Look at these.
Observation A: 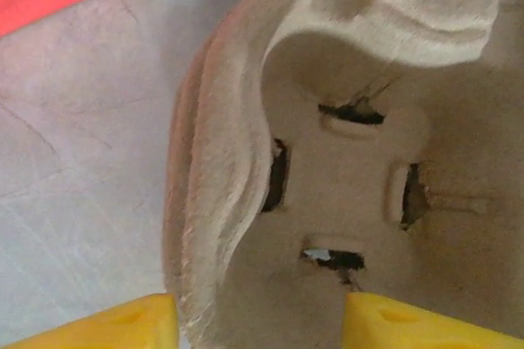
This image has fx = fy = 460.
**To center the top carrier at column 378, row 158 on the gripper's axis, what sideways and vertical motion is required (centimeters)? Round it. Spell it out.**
right: four centimetres, up: one centimetre

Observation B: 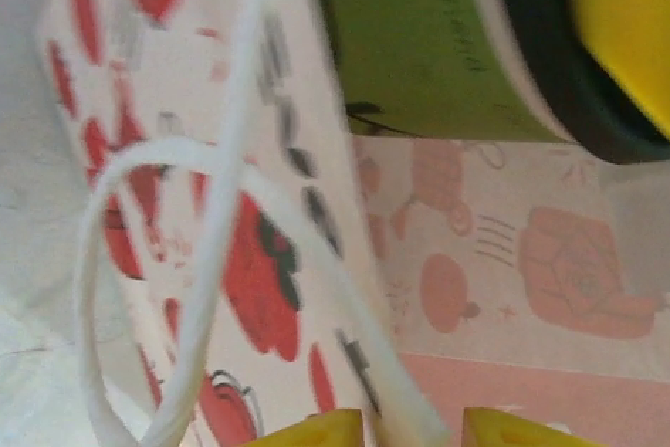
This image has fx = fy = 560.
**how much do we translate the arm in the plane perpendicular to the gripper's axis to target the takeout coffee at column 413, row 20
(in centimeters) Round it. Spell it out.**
right: zero centimetres, up: six centimetres

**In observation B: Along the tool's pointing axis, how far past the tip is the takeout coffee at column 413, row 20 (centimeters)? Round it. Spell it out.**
five centimetres

